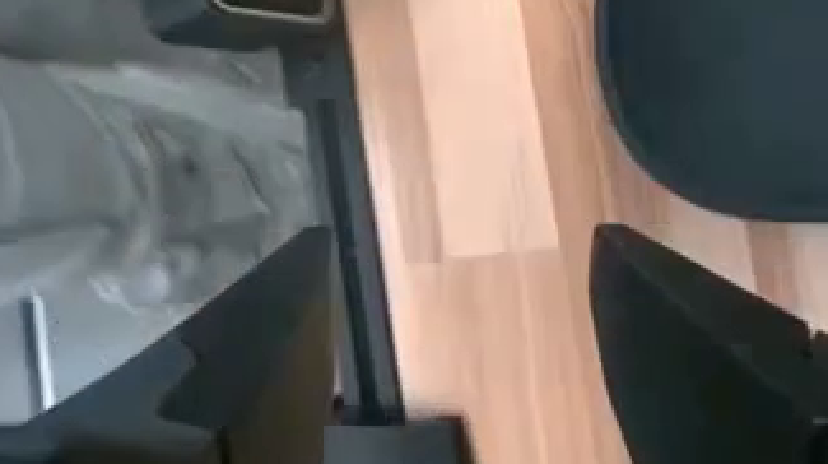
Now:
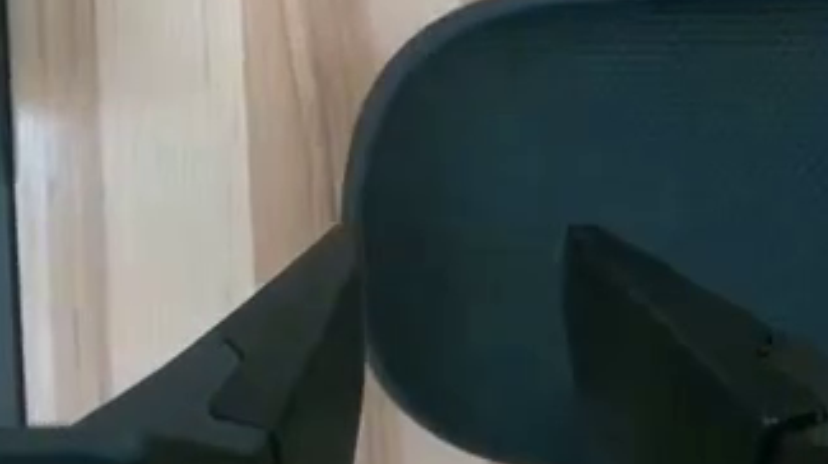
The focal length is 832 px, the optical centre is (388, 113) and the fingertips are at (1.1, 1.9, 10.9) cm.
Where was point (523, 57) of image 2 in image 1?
out of view
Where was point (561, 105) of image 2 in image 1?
out of view
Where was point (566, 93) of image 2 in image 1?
out of view
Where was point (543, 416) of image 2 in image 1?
[782, 186]
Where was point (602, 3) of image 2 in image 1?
out of view
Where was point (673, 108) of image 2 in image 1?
out of view
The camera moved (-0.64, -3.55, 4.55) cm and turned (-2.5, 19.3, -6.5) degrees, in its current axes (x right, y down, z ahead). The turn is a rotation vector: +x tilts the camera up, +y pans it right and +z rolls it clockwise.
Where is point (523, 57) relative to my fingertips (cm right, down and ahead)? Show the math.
Match in image 1: out of view, so can't triangulate
Estimated depth: about 12.7 cm
Right of the camera = (x - centre x) * depth / focal length = (523 - 388) * 12.7 / 832 = 2.1 cm
Down from the camera = (y - centre y) * depth / focal length = (57 - 113) * 12.7 / 832 = -0.9 cm
Offset = (right, down, depth) - fingertips = (2.1, -0.9, 12.7) - (1.1, 1.9, 10.9) = (1.0, -2.8, 1.8) cm
Between the fingers? no
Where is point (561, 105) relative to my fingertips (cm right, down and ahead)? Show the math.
Match in image 1: out of view, so can't triangulate
Estimated depth: about 12.6 cm
Right of the camera = (x - centre x) * depth / focal length = (561 - 388) * 12.6 / 832 = 2.6 cm
Down from the camera = (y - centre y) * depth / focal length = (105 - 113) * 12.6 / 832 = -0.1 cm
Offset = (right, down, depth) - fingertips = (2.6, -0.1, 12.6) - (1.1, 1.9, 10.9) = (1.5, -2.0, 1.7) cm
Between the fingers? no
